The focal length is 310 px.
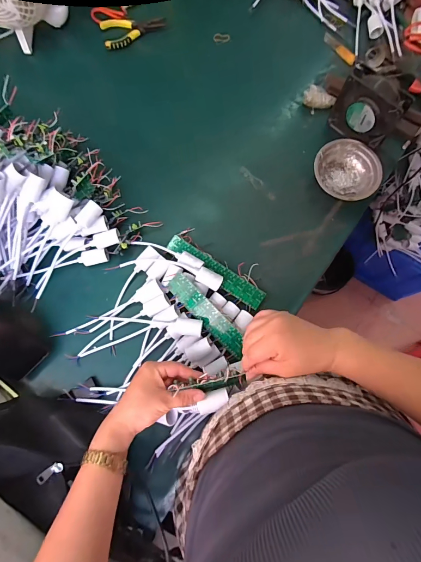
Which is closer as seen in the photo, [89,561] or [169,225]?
[89,561]

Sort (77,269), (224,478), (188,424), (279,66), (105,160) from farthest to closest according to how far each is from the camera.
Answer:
(279,66) > (105,160) > (77,269) > (188,424) > (224,478)

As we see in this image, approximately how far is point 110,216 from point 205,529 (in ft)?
1.617

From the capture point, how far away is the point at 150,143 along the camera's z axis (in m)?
0.712

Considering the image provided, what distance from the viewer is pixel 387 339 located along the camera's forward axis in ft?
4.325

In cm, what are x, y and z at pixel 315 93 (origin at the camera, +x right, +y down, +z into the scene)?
(22.1, -39.7, 65.0)

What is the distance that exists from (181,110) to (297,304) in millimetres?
543

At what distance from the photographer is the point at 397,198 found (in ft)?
3.158

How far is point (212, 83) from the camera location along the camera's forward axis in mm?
749

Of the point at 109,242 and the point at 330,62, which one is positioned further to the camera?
the point at 330,62

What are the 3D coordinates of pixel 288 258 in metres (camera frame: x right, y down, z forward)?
(0.150, -0.044, 0.594)

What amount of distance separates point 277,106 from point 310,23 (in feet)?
0.711

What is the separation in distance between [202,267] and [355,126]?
42.7cm

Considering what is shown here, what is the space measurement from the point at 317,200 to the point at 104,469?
1.860ft

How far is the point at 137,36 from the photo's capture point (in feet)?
2.341

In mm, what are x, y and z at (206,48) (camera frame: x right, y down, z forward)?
(-9, -553, 728)

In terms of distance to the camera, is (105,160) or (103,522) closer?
(103,522)

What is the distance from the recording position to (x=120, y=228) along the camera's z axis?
0.591m

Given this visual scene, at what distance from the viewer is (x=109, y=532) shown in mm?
336

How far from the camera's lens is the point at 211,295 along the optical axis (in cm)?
55.1

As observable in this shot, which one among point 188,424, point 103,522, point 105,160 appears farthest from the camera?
point 105,160

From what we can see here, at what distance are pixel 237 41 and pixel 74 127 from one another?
1.433 ft

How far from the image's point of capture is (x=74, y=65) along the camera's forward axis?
0.727m
